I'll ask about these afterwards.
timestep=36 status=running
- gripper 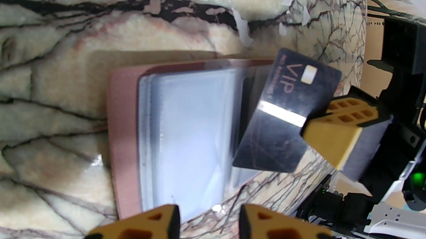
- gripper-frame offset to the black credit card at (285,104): right: 0.05 m / up: 0.01 m / forward: 0.06 m
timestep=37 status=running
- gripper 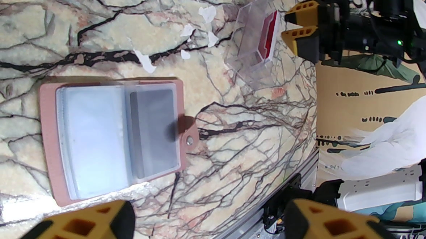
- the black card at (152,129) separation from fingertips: 0.15 m
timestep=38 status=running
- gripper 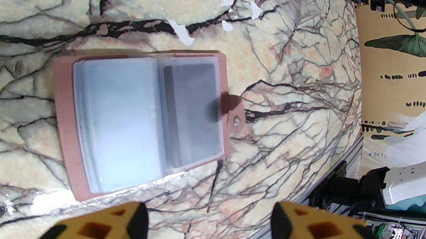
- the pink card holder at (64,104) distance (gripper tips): 0.11 m
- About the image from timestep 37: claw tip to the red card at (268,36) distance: 0.28 m
